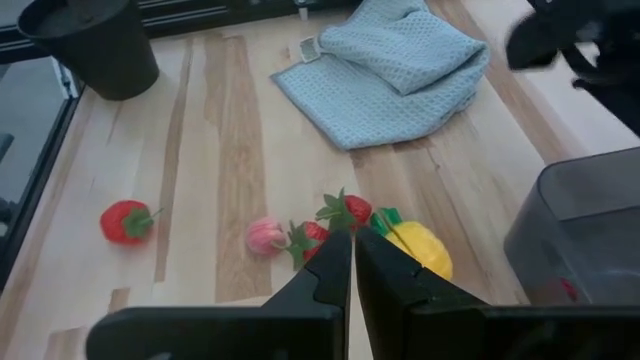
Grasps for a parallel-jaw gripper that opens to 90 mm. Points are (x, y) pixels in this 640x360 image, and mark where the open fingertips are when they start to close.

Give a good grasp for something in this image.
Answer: [[108, 257], [162, 203]]

